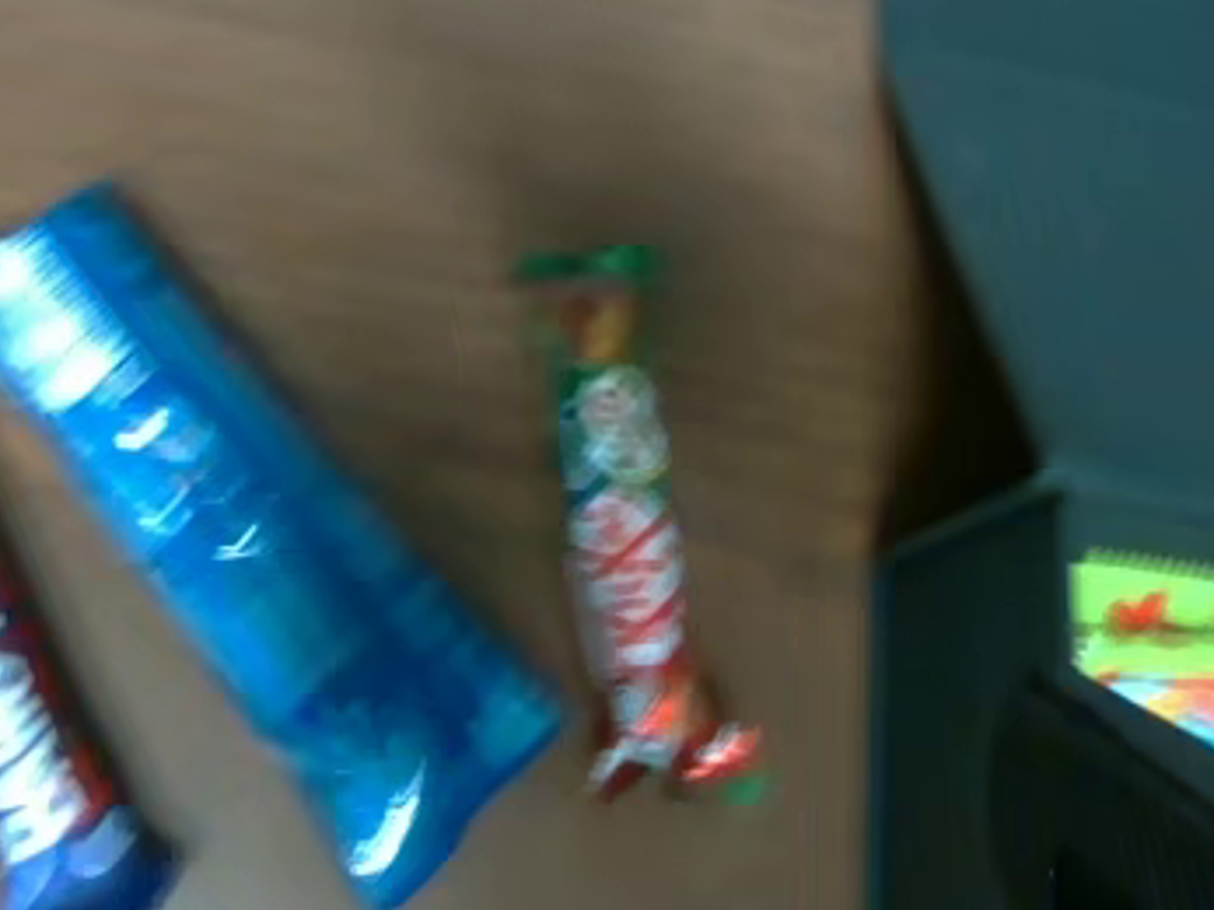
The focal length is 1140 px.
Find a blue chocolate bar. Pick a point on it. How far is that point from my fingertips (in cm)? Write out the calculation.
Where the fingertips would meet: pixel (445, 718), depth ≈ 9.5 cm
Blue chocolate bar: pixel (404, 715), depth ≈ 23.6 cm
Ahead = object depth - fingertip depth = 23.6 - 9.5 = 14.1 cm
Right of the fingertips ≈ -1.0 cm
Down from the fingertips ≈ 4.9 cm
Distance = √(ahead² + right² + down²) = √(14.1² + (-1.0)² + 4.9²) = 15.0 cm
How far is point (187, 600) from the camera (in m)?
0.243
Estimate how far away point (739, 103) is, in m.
0.348
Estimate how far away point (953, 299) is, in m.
0.330
